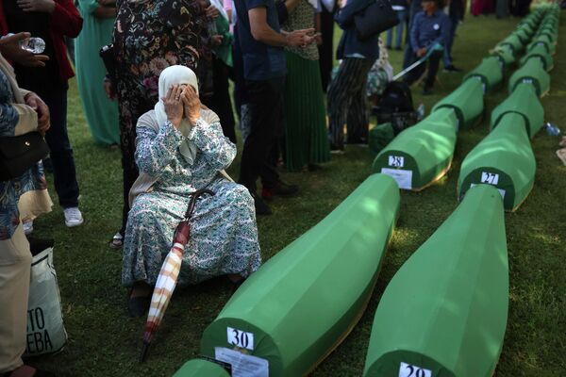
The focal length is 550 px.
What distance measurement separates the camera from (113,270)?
328 centimetres

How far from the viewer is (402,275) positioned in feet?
8.07

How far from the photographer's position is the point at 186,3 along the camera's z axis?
3.01 metres

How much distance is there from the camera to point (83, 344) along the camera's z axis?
8.59 ft

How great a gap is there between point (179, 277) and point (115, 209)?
4.85ft

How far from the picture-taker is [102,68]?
5.28 metres

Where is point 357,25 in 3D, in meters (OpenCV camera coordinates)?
(0.66, -1.45, 4.85)

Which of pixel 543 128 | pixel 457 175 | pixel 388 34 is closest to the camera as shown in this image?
pixel 457 175

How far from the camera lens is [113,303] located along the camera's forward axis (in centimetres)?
296

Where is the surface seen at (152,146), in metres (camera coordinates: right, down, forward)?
(-0.67, -0.21, 2.79)

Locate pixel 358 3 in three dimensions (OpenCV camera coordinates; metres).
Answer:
(0.68, -1.65, 4.85)

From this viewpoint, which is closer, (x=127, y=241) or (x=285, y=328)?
(x=285, y=328)

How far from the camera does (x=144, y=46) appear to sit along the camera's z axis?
2963 mm

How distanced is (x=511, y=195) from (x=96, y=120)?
3.97 meters

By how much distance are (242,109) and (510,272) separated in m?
2.38

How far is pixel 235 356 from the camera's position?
2184 mm

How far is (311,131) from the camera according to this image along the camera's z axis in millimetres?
4695

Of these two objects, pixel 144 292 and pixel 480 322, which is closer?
pixel 480 322

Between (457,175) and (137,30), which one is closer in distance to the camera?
(137,30)

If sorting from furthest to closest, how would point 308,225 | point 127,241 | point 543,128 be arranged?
1. point 543,128
2. point 308,225
3. point 127,241

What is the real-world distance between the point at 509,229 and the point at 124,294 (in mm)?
2500

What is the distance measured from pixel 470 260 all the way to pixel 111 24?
3.93 metres

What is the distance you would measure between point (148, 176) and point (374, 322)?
1426 millimetres
